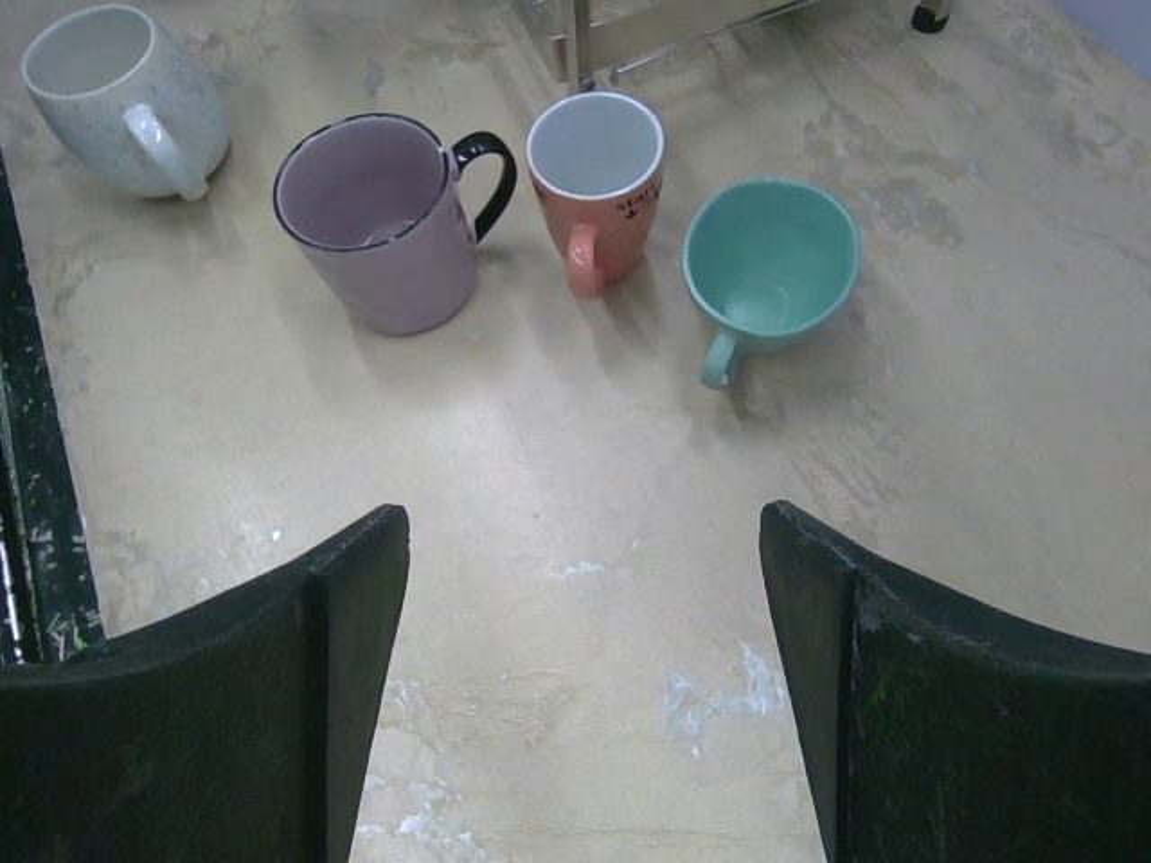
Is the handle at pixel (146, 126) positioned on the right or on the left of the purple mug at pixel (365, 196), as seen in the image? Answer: left
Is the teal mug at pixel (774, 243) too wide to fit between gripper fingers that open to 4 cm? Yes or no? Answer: yes
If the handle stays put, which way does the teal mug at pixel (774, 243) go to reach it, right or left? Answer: left
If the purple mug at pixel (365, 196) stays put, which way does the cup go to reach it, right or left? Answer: right
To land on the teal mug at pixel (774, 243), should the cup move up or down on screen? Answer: down
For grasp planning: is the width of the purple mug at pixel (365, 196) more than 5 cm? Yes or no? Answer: yes
